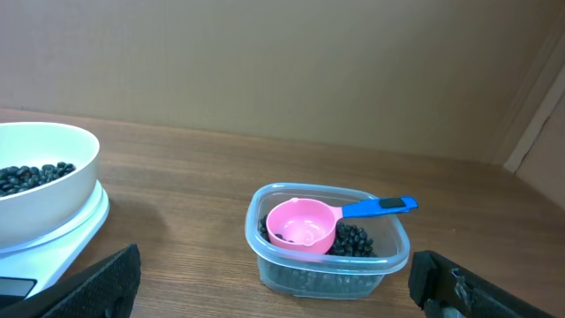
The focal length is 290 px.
fingertips to the blue handle seen at (378,208) along approach axis:
181 mm
required lateral move for the blue handle seen at (378,208):
right
gripper advance to level with the bowl seen at (44,194):
134 mm
